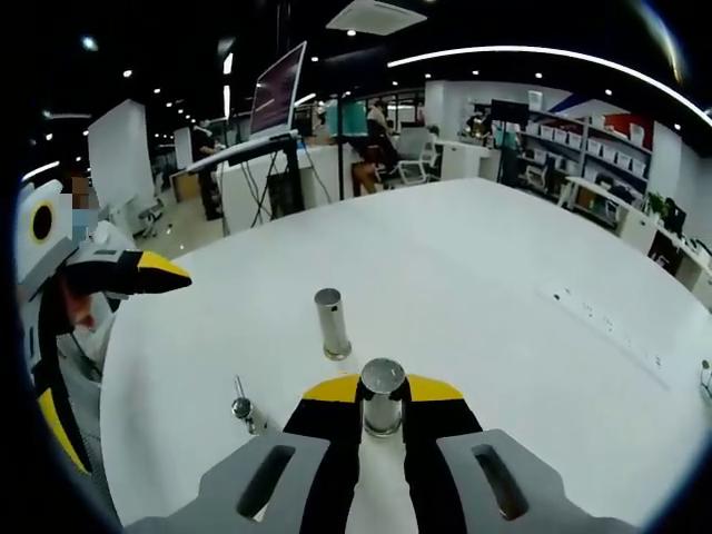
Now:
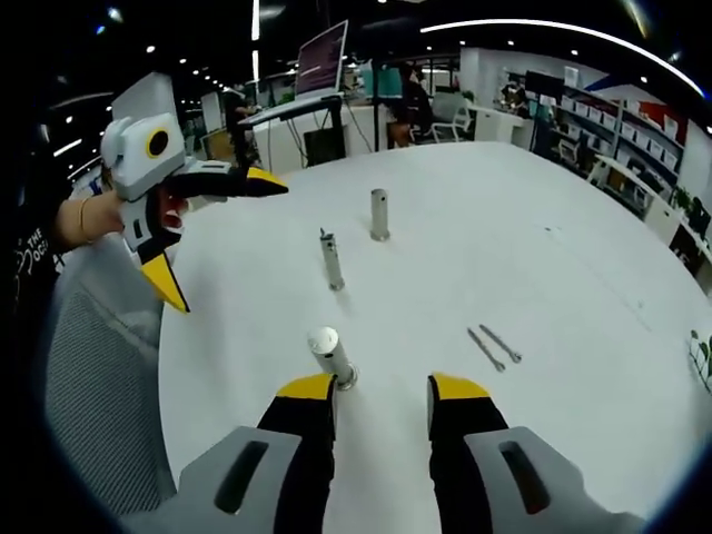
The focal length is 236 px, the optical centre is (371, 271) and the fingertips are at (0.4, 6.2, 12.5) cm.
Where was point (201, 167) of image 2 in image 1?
[94, 253]
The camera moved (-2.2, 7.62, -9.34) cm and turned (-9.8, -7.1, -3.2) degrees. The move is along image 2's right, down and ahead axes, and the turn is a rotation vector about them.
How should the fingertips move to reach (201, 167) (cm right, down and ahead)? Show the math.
In image 1: (94, 253)
Lens distortion: too large to triangulate
Depth: about 18.0 cm
Right of the camera: about -17.7 cm
Down from the camera: about -10.8 cm
Offset = (right, down, depth) - fingertips = (-17.7, -10.8, 18.0) - (0.4, 6.2, 12.5) = (-18.1, -17.0, 5.5) cm
Between the fingers? no
